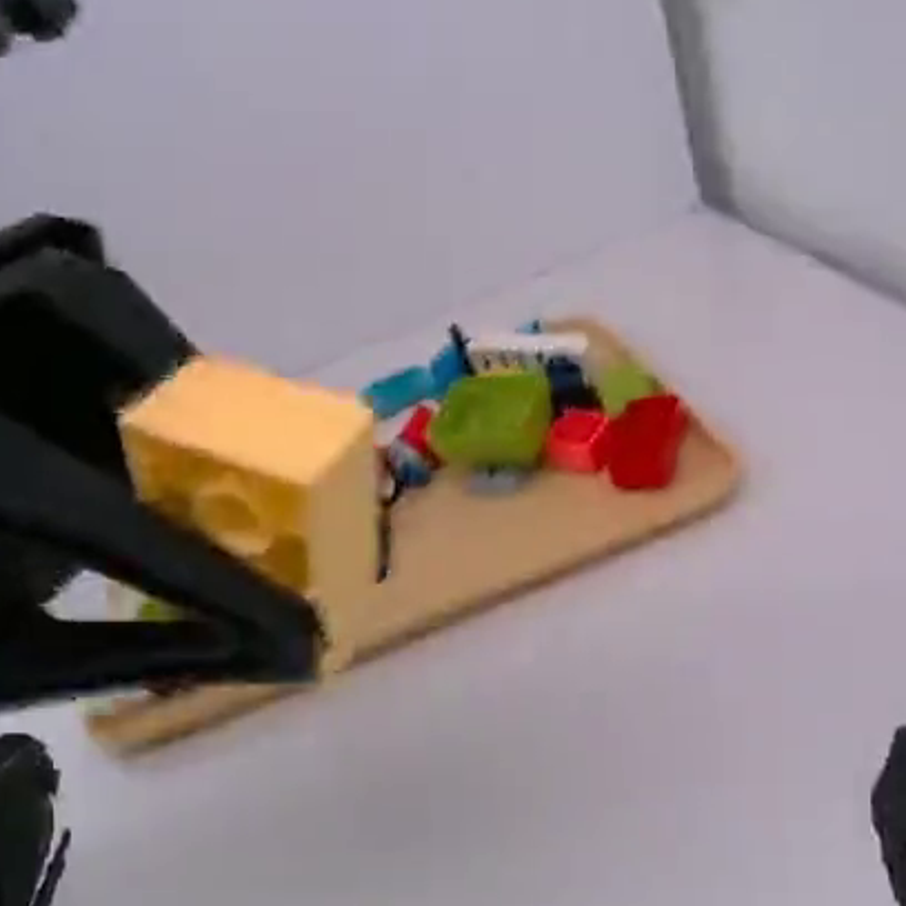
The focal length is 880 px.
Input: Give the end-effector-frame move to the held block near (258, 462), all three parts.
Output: Left 29mm; up 20mm; forward 37mm.
